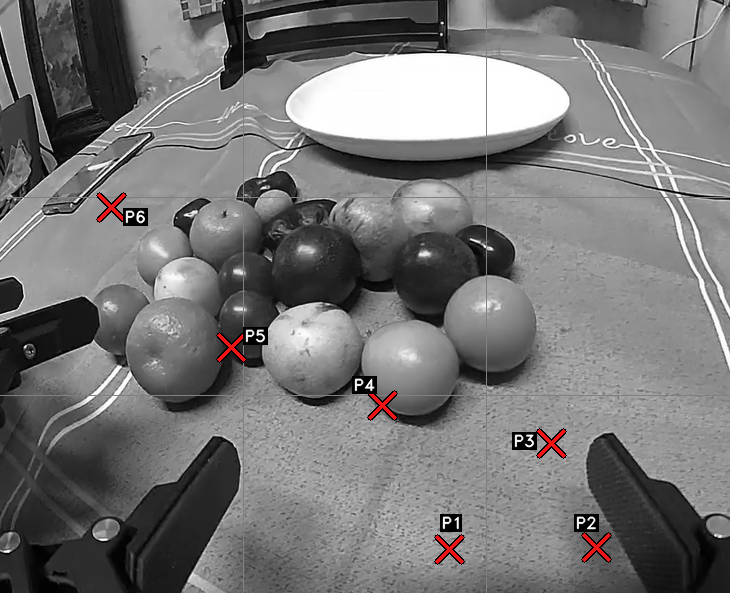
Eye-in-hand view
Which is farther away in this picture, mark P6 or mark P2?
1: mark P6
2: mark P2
1
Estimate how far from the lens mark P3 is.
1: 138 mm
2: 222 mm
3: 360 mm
1
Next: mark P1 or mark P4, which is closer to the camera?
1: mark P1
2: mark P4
1
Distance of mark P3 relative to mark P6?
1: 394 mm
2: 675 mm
1
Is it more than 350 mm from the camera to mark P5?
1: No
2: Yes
1
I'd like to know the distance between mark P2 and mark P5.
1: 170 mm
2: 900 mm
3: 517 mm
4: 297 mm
1
